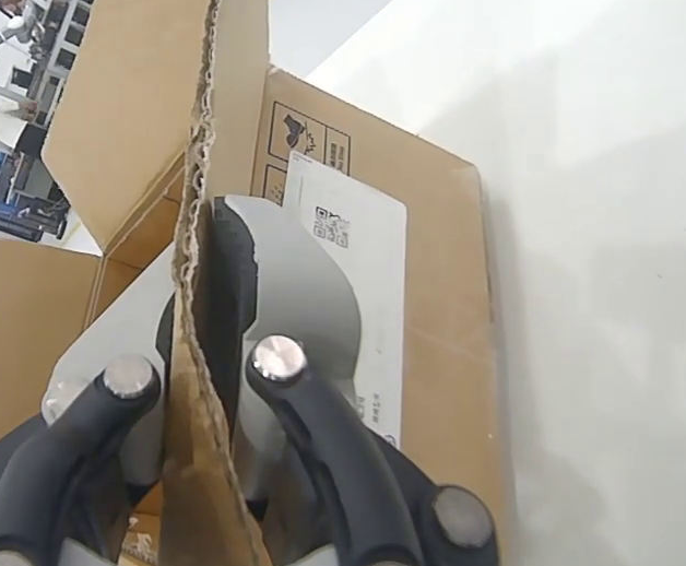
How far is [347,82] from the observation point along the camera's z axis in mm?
525

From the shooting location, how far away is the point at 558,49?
1.136ft

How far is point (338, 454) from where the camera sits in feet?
0.251

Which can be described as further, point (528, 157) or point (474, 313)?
point (528, 157)

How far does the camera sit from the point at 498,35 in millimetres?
387

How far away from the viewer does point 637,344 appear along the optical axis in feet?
0.893

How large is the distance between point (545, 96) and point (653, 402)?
0.186 metres

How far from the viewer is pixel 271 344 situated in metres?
0.088

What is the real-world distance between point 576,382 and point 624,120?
0.139 m

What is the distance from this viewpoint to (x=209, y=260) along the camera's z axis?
0.116 metres

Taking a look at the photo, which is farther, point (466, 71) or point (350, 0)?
point (350, 0)

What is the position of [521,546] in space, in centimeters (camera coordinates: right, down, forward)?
(8.2, 12.7, 28.2)

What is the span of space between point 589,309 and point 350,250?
0.137m

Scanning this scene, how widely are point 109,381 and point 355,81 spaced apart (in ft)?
1.594

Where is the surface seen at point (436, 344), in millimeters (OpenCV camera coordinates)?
(37, 28, 249)

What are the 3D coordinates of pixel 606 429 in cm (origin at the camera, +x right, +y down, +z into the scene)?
(11.5, 6.6, 27.1)

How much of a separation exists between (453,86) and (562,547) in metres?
0.300

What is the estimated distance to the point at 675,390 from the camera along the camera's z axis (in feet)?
0.838

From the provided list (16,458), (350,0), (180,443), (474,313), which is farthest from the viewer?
(350,0)

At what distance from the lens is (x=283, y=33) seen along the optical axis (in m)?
2.308

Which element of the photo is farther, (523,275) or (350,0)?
(350,0)

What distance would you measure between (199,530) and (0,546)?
1.61 inches

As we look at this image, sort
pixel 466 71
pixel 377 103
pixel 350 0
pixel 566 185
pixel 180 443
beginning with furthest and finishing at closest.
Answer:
pixel 350 0 > pixel 377 103 > pixel 466 71 > pixel 566 185 > pixel 180 443
